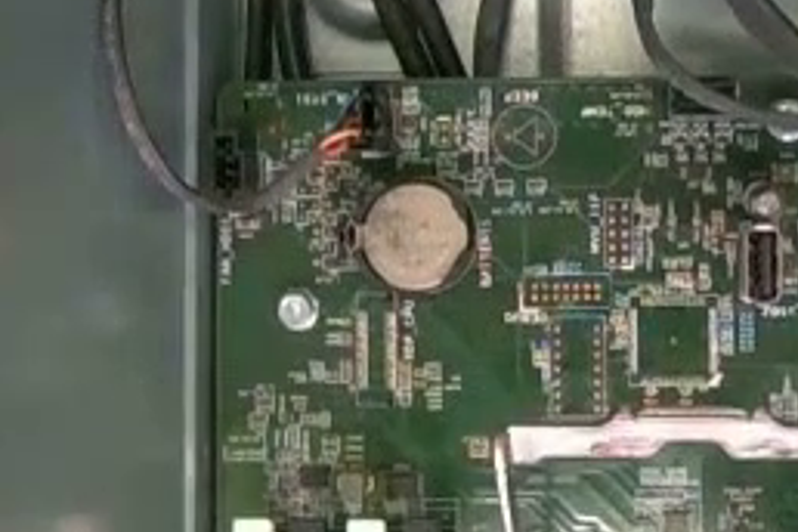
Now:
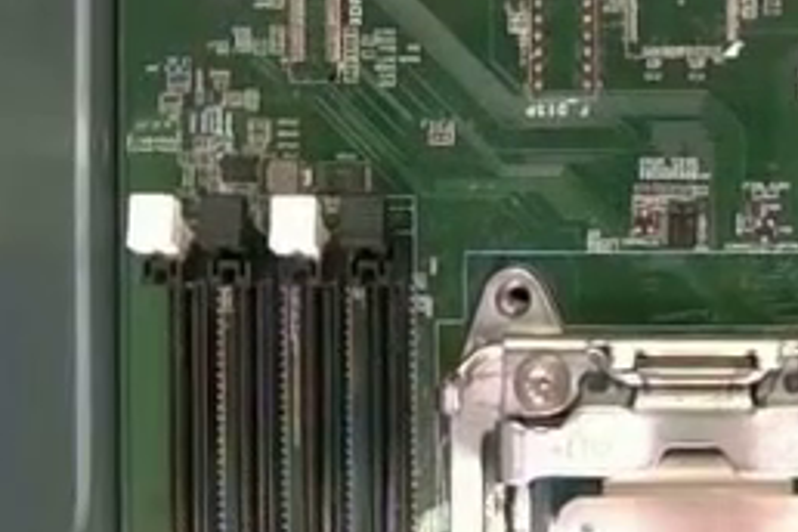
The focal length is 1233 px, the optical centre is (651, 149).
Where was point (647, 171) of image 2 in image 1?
[647, 479]
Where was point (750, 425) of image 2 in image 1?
out of view
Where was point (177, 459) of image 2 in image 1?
out of view
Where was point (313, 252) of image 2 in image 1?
out of view
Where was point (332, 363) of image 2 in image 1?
out of view
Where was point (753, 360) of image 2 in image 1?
out of view
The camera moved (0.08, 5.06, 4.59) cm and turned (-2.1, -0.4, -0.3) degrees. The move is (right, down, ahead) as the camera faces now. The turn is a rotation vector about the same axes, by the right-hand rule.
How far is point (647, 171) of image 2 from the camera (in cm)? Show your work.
Same point in image 1: (647, 479)
Lens distortion: small
Without the rotation = (647, 479) rotated by (2.1, 0.4, 0.3) degrees = (654, 431)
Shift in y = 431 − 171 = 260 px
Pixels from centre = 431 − 149 = 282 px
Depth = (focal length × move down − pixels from centre × move ahead) ÷ shift = (1233 × 5.06 − 282 × 4.59) ÷ 260 = (6238.98 − 1294.38) ÷ 260 = 4944.6 ÷ 260 = 19.0 cm
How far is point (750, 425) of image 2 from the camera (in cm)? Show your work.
Same point in image 1: out of view, so can't triangulate
Estimated depth ≈ 18.2 cm
